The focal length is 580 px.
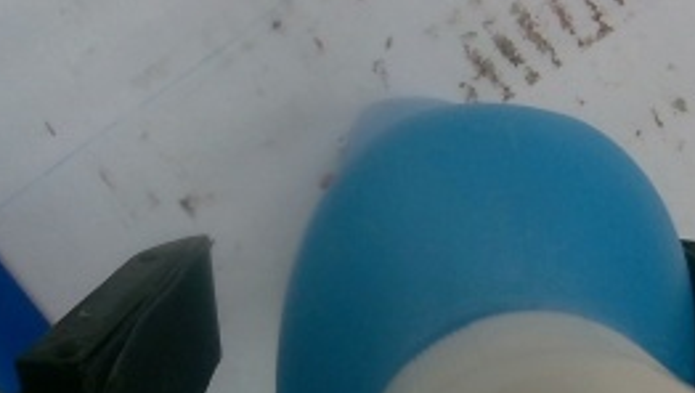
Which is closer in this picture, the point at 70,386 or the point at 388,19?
the point at 70,386

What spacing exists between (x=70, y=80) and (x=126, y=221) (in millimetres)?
56

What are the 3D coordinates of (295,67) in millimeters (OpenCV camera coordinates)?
(-19, -48, 221)

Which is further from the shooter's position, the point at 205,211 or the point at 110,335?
the point at 205,211

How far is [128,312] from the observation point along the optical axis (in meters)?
0.078

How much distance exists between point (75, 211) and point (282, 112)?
3.51 inches

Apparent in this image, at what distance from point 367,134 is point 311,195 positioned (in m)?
0.032

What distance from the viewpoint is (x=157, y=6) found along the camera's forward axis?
8.61 inches

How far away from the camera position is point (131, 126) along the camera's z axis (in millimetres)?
225

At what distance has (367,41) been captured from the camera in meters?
0.219

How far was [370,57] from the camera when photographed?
220 mm

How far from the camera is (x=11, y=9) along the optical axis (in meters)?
0.220

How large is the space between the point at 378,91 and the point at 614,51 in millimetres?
92

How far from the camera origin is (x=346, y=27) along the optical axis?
0.218 metres

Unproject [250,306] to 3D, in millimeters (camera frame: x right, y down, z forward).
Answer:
(-39, 45, 234)

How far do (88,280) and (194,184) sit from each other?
0.058m

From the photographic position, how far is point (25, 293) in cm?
23.2

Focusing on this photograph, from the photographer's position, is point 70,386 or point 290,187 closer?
point 70,386

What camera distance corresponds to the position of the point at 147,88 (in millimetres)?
223

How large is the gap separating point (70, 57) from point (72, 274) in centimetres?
8.3

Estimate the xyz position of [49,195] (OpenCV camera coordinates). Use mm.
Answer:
(-114, 0, 229)
